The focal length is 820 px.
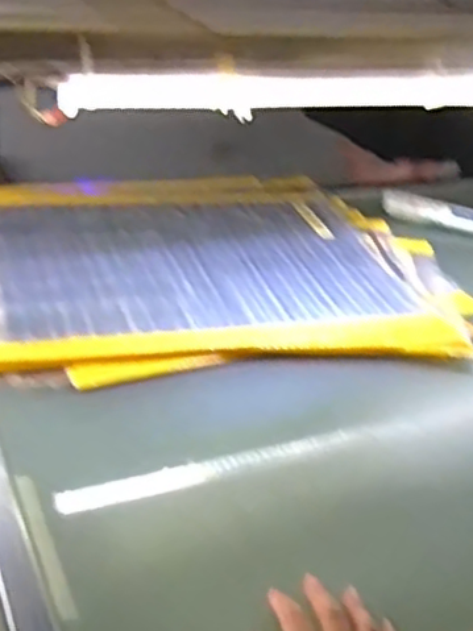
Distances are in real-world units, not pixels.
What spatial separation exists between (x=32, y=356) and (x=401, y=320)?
16.37 inches

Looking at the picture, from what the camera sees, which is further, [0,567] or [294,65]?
[294,65]

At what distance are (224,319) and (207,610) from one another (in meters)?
0.311

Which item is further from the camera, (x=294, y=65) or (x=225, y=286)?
(x=225, y=286)

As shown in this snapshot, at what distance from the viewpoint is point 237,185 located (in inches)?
49.60

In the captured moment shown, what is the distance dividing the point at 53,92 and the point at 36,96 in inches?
0.72

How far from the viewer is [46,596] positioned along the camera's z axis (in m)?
0.600

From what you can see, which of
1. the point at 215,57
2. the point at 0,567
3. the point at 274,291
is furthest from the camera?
the point at 274,291

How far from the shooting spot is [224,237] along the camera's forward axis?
1.110 meters

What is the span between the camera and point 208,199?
120.9 cm

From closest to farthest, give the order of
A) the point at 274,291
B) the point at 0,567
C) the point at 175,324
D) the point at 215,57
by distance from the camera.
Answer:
1. the point at 0,567
2. the point at 215,57
3. the point at 175,324
4. the point at 274,291

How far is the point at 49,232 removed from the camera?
1.062 metres

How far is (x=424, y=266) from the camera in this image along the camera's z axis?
1107 mm

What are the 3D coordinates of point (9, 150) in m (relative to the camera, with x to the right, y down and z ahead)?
(-0.524, -0.381, 1.874)

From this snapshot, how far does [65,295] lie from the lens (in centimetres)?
93.3

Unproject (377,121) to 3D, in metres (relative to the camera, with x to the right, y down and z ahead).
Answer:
(0.277, -0.382, 1.622)

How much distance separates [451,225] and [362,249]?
0.211m

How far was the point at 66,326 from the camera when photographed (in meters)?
0.878

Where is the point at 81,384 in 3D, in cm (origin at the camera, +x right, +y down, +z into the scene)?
(-15.6, 6.8, 82.5)

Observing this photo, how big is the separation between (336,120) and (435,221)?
18.56 inches

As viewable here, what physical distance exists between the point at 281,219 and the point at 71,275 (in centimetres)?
34.1

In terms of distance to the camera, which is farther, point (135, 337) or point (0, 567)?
point (135, 337)

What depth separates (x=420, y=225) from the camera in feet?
4.135
